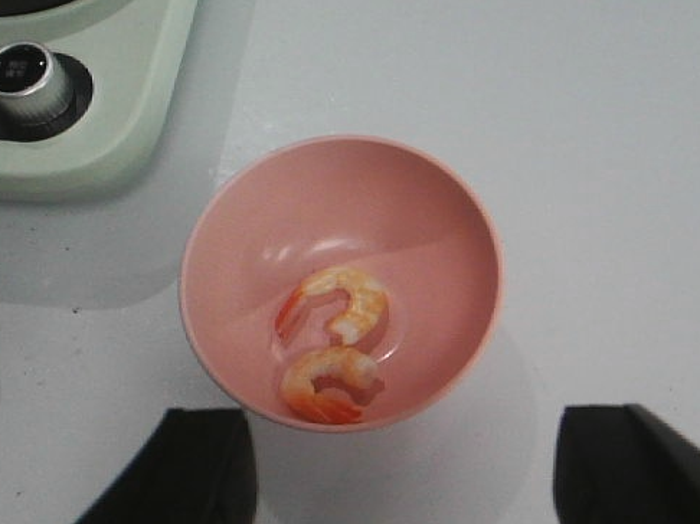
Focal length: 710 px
In terms of distance from the camera, by what margin does pixel (669, 208) exceed pixel (323, 393)? Answer: 2.1 inches.
